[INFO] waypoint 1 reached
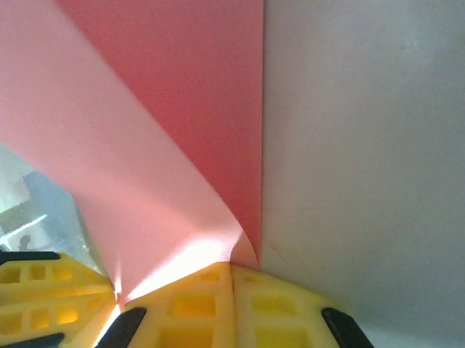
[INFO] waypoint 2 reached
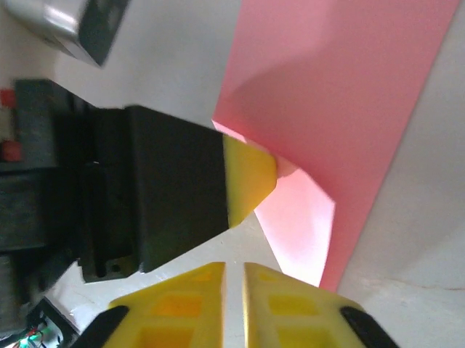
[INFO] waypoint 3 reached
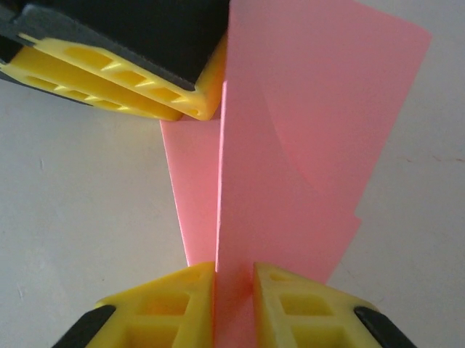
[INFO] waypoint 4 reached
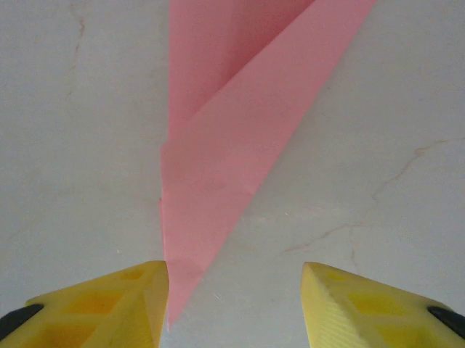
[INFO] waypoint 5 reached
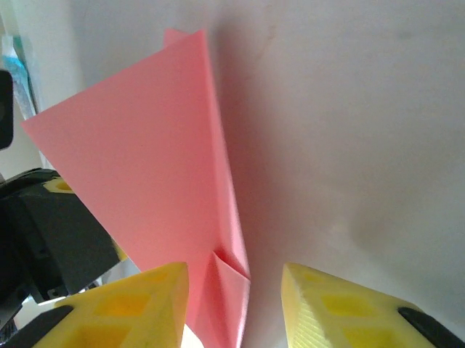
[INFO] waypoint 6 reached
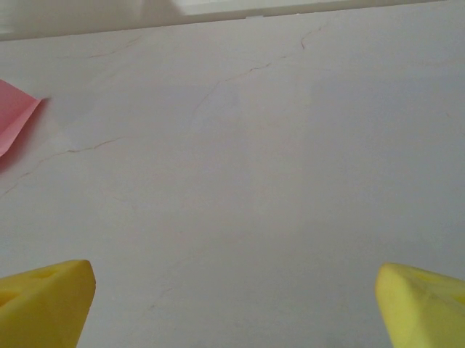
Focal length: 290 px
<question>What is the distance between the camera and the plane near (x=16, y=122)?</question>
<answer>approx. 28.7 centimeters</answer>
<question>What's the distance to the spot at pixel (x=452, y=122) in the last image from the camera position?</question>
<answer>approx. 21.1 centimeters</answer>
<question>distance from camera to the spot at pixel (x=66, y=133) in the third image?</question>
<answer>approx. 12.5 centimeters</answer>
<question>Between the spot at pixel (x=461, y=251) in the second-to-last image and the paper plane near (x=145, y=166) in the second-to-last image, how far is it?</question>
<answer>approx. 11.2 centimeters</answer>
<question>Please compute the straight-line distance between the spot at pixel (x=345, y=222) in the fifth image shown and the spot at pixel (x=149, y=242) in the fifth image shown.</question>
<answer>approx. 8.7 centimeters</answer>
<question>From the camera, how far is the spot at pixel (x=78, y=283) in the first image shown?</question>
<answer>approx. 16.5 centimeters</answer>
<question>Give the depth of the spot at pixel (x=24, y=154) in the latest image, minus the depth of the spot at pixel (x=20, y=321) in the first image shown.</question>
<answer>12.0 centimeters</answer>
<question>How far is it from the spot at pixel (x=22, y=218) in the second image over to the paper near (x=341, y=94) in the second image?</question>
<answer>approx. 13.1 centimeters</answer>
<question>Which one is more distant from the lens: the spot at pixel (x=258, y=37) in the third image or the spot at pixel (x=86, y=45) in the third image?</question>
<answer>the spot at pixel (x=258, y=37) in the third image</answer>
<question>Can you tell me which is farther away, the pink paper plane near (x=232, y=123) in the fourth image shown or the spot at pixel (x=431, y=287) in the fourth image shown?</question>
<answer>the spot at pixel (x=431, y=287) in the fourth image shown</answer>
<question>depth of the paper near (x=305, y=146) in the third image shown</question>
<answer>approx. 11.9 centimeters</answer>
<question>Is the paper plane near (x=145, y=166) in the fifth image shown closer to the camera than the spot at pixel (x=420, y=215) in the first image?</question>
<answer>no</answer>
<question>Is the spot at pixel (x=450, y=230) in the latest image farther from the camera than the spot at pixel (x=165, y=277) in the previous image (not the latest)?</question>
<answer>yes</answer>
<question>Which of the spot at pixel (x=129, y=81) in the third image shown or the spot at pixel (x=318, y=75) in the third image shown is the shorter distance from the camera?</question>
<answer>the spot at pixel (x=129, y=81) in the third image shown</answer>
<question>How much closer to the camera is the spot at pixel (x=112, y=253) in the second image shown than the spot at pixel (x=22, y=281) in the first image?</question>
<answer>4.9 centimeters</answer>
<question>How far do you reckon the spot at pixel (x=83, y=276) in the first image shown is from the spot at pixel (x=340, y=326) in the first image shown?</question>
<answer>approx. 16.0 centimeters</answer>
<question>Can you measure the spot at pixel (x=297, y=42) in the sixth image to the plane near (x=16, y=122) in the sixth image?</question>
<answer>approx. 30.7 centimeters</answer>
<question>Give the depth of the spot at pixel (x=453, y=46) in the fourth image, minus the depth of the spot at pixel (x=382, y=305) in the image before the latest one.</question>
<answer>4.9 centimeters</answer>
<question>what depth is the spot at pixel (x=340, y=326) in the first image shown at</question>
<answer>approx. 5.7 centimeters</answer>
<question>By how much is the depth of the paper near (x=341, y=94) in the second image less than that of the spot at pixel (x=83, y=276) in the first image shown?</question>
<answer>3.5 centimeters</answer>
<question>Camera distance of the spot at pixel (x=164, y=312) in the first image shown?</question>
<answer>approx. 6.3 centimeters</answer>
